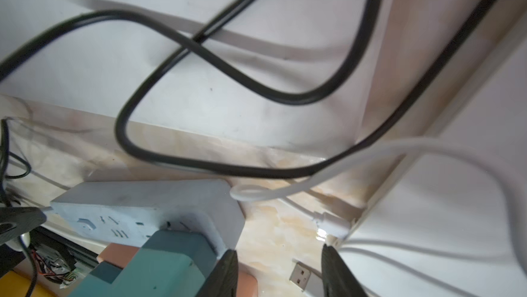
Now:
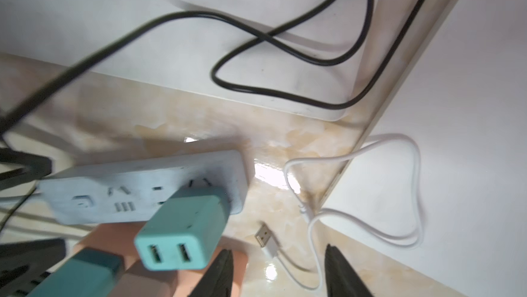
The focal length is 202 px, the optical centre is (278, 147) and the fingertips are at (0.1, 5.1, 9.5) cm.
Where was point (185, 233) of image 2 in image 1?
out of view
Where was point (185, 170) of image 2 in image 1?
[159, 211]
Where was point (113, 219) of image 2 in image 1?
[116, 241]
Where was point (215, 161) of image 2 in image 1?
[187, 205]
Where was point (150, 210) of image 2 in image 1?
[140, 240]
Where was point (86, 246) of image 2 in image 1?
[104, 260]
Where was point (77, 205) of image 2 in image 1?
[82, 227]
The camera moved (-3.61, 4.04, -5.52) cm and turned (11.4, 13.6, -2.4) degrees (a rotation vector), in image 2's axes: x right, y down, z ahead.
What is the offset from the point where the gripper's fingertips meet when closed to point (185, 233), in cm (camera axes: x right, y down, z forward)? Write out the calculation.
Same point in image 1: out of view, so can't triangulate
Depth by eye: about 11.2 cm
Right of the camera: about -5.2 cm
Down from the camera: about 4.5 cm
From the fingertips = (right, down, depth) - fingertips = (-5.2, 4.5, 11.2) - (0.1, 5.1, 9.5) = (-5.3, -0.6, 1.7) cm
Between the fingers? no
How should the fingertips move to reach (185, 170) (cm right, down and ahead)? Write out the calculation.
Same point in image 1: (159, 211)
Lens distortion: small
Without the rotation = (159, 211) rotated by (-11.4, -13.6, 2.4) degrees = (59, 271)
Disparity in x = 59 - 185 = -126 px
Pixels from centre = 59 - 278 = -219 px
Depth = (focal length * move right - pixels from centre * move ahead) / disparity = (202 * (-3.61) - (-219) * (-5.52)) / (-126) = (-729.22 - 1208.88) / (-126) = -1938.1 / (-126) = 15.4 cm
Right of the camera: about -7.1 cm
Down from the camera: about 1.6 cm
From the fingertips = (right, down, depth) - fingertips = (-7.1, 1.6, 15.4) - (0.1, 5.1, 9.5) = (-7.2, -3.5, 5.9) cm
Between the fingers? no
